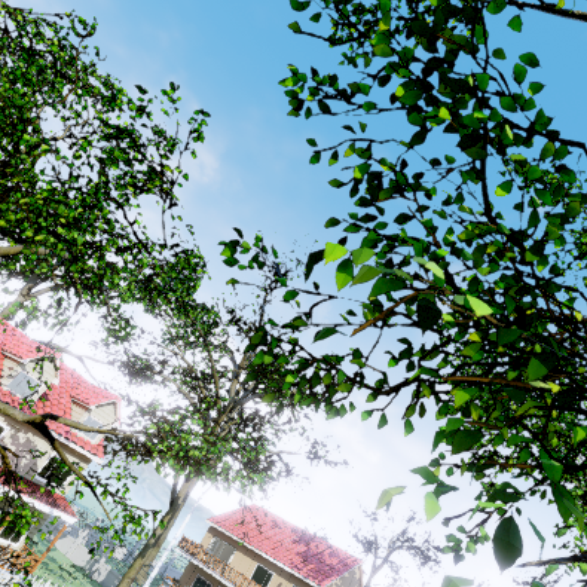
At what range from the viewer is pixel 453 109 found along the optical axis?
251cm

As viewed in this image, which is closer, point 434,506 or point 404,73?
point 434,506

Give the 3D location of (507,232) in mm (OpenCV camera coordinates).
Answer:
(1076, -309, 2215)

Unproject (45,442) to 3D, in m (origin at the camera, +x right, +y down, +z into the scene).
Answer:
(-12.97, 7.74, 28.99)

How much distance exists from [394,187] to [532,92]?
0.88m

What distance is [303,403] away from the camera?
12.6ft

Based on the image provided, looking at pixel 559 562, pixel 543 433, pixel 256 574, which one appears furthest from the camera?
pixel 256 574

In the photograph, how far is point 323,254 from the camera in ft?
5.03

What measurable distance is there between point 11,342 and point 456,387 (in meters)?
31.0

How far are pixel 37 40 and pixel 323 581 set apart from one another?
41.4 m

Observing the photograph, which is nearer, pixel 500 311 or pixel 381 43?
pixel 381 43

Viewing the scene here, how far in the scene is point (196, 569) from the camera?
4695 centimetres

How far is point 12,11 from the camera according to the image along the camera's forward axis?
66.0 ft

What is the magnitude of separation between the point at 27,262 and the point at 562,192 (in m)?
6.59

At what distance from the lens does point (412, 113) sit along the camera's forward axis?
2276 millimetres

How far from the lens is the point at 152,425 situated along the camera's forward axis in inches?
386

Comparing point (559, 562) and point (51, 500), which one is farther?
point (51, 500)

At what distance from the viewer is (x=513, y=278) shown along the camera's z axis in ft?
8.97

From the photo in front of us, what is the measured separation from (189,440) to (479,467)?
900 centimetres

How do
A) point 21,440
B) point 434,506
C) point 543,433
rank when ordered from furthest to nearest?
point 21,440, point 543,433, point 434,506

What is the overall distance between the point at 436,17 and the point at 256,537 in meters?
50.5

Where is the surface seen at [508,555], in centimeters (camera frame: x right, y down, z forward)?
(54, 64, 117)

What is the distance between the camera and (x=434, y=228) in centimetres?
332
